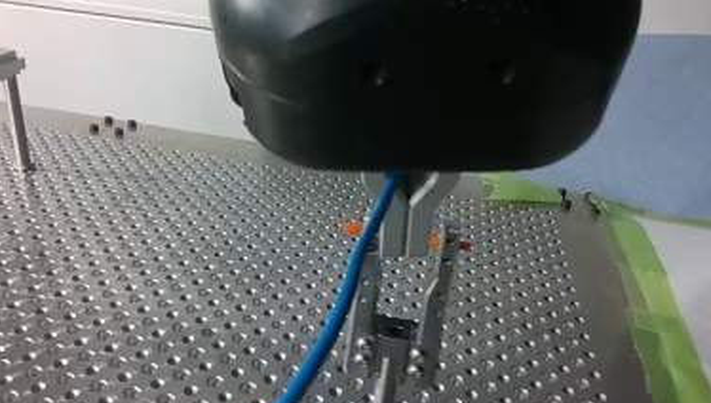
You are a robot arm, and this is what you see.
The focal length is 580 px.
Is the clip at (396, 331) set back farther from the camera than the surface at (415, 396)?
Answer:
No
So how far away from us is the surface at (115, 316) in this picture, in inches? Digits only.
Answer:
15
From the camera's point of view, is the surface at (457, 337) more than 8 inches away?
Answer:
Yes
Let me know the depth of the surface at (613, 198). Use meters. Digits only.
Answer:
0.66
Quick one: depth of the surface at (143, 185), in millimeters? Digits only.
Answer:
553
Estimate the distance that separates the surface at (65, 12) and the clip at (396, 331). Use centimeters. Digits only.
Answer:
116
